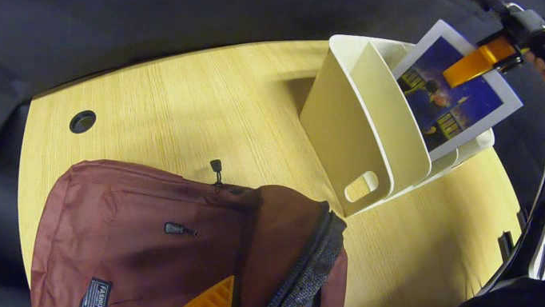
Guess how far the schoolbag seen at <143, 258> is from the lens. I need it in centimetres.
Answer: The depth is 25.7 centimetres.
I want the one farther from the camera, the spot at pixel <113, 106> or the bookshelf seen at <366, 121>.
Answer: The spot at pixel <113, 106> lies farther out.
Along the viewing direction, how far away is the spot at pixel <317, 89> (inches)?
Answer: Roughly 15.1 inches from the viewpoint.
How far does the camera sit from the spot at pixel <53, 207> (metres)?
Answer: I'd say 0.239 metres.
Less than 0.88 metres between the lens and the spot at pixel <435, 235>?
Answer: yep
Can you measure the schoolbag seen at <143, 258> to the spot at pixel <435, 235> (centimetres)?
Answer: Estimated: 50.5 centimetres.
